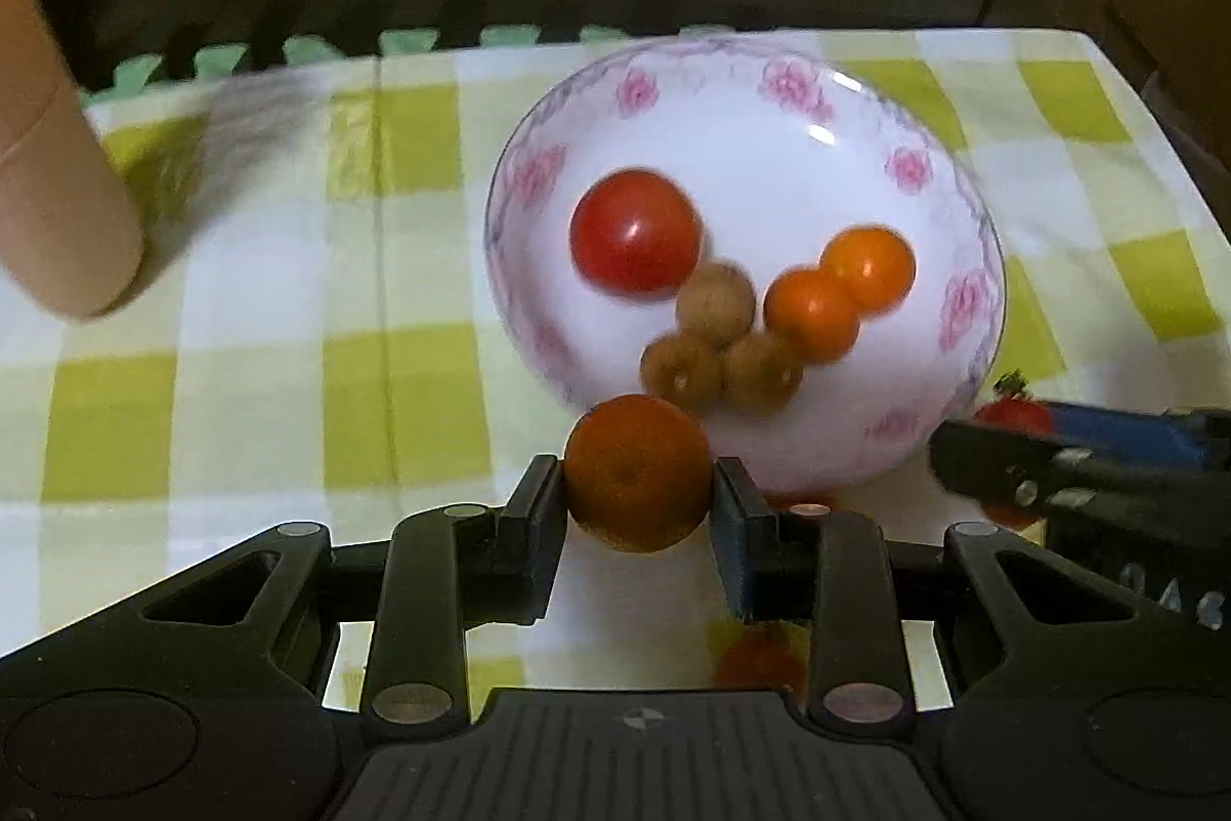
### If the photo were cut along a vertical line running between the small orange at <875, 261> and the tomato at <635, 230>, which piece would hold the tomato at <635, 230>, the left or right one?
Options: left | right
left

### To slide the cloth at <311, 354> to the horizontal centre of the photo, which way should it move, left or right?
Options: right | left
right

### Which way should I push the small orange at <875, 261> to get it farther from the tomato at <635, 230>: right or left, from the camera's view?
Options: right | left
right

